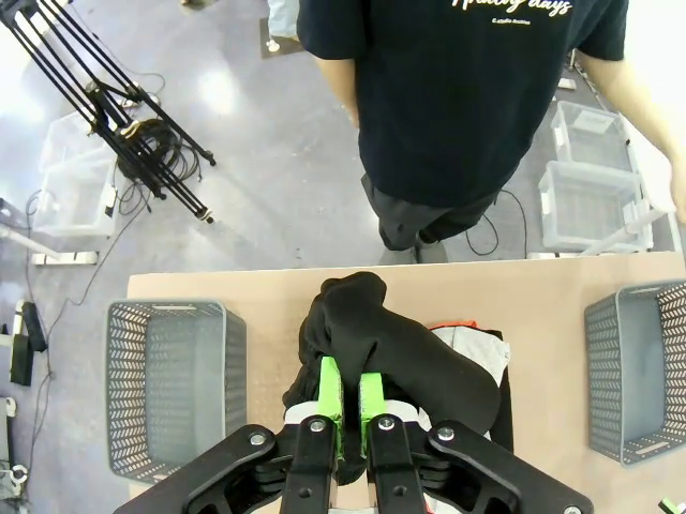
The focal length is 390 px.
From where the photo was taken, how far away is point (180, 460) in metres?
0.598

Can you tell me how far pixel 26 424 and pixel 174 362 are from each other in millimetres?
1783

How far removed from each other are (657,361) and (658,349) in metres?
0.024

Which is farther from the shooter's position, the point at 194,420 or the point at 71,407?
the point at 71,407

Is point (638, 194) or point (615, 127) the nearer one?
point (638, 194)

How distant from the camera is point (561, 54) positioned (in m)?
0.395

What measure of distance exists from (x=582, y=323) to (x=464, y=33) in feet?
1.783

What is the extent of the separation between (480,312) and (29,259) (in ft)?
7.508

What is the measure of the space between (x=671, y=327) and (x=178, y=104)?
7.386ft

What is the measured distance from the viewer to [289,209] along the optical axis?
1.655 metres

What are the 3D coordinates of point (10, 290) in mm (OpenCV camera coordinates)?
(-1939, 185, 1665)

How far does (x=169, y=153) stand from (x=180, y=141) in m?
0.080

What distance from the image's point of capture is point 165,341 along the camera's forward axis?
2.159ft

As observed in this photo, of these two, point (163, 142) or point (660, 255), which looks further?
point (163, 142)

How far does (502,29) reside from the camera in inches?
13.79

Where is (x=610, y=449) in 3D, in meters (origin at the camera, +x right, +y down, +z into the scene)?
(0.443, 0.314, 0.473)

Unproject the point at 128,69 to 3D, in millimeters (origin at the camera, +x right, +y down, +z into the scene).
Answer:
(-1365, -1217, 2008)

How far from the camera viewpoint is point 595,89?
5.723 ft

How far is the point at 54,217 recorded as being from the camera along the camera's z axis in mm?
1710

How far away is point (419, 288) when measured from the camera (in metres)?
0.657

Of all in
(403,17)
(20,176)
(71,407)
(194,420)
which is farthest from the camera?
(20,176)

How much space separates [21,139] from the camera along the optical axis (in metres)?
1.968

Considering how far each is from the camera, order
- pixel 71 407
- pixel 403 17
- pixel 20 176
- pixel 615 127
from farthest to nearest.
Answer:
1. pixel 20 176
2. pixel 615 127
3. pixel 71 407
4. pixel 403 17
